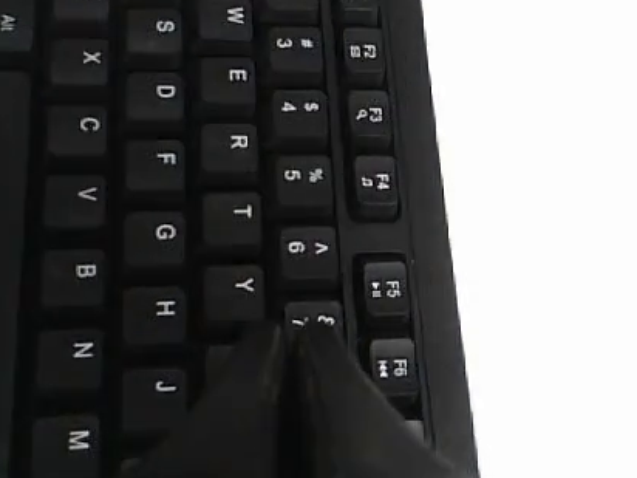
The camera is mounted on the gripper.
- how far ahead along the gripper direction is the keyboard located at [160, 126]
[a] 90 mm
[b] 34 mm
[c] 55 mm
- [a]
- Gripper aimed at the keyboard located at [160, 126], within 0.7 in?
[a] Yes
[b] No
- [b]
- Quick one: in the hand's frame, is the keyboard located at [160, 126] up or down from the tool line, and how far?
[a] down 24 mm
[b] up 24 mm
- [b]
